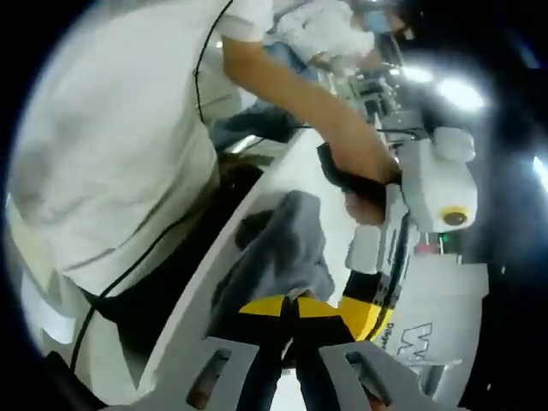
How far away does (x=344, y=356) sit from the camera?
0.158 ft

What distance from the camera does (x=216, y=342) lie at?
0.183 ft

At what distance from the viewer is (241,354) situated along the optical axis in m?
0.05

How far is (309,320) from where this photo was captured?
8.0 cm

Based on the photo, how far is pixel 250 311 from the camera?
0.290 feet

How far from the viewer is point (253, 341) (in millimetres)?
62

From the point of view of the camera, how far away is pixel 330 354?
1.96 inches
